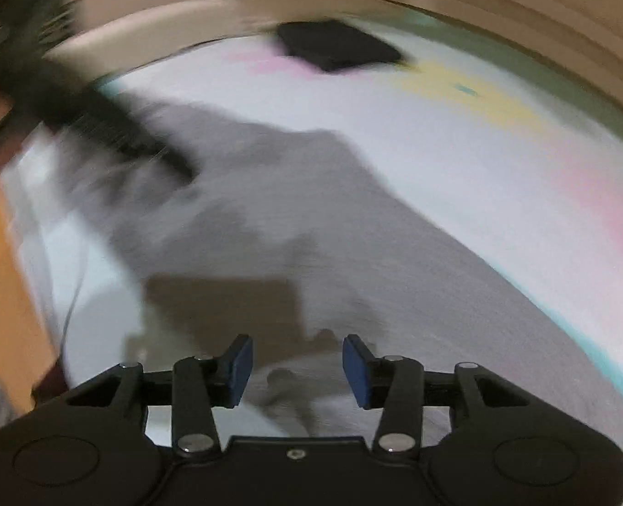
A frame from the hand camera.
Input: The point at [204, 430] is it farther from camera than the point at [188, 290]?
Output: No
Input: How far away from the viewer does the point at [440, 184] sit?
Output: About 365 millimeters
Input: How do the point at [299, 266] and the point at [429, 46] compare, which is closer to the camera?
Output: The point at [299, 266]
